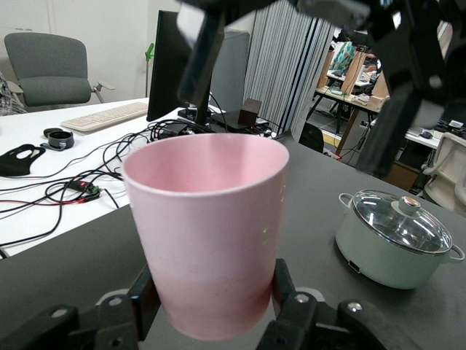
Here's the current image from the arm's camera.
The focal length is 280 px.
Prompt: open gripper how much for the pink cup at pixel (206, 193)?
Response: about 55 mm

